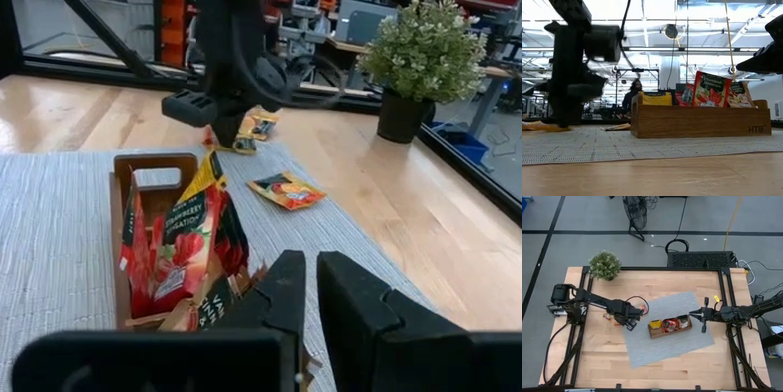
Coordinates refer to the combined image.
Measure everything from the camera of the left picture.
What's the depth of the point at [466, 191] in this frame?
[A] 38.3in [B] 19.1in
B
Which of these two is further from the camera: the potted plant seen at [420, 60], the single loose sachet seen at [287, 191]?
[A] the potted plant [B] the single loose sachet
A
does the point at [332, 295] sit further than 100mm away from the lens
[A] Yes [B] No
B
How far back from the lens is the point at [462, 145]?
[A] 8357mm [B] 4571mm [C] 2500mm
C
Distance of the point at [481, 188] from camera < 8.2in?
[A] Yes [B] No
B
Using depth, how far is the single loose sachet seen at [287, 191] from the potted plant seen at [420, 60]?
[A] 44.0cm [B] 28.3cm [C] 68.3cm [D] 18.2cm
B
